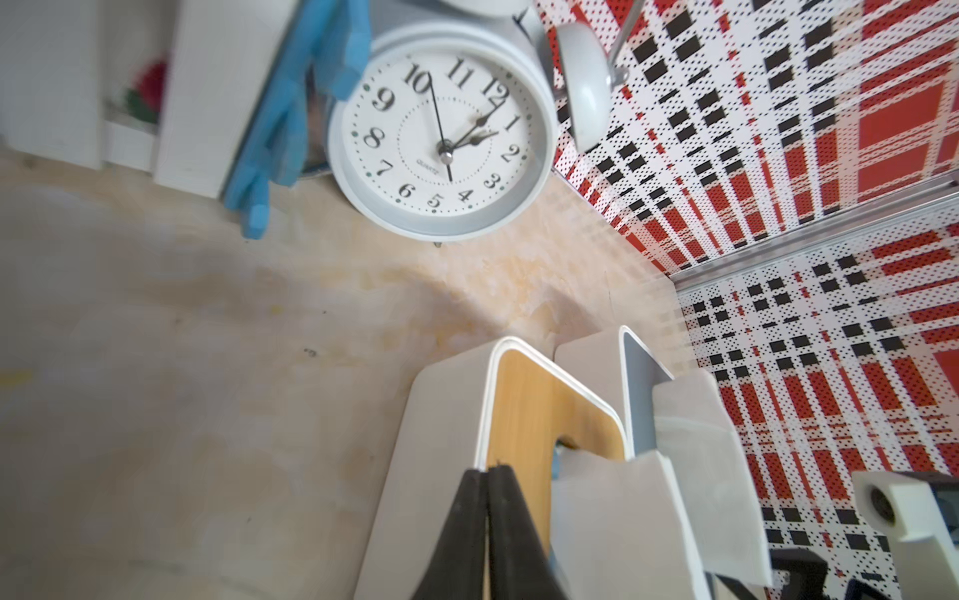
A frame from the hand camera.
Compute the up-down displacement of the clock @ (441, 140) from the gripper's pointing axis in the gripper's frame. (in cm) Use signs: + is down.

-7.8

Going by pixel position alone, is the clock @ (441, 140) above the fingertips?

yes

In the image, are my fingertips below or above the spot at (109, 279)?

below

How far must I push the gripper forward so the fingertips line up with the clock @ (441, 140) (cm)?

10.7

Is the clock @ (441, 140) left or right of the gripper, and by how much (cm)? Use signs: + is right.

-2.0

